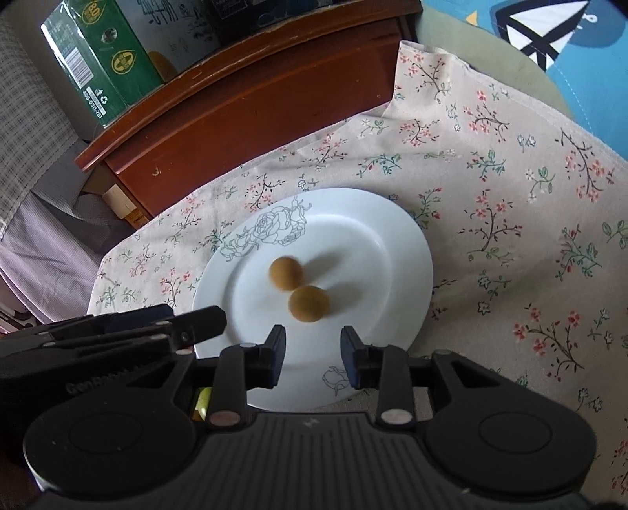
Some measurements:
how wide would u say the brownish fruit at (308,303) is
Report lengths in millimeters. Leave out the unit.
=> 29
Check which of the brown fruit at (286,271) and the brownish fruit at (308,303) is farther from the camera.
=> brown fruit
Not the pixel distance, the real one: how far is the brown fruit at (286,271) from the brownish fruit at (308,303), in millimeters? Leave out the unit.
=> 44
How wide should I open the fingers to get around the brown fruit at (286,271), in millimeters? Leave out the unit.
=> 28
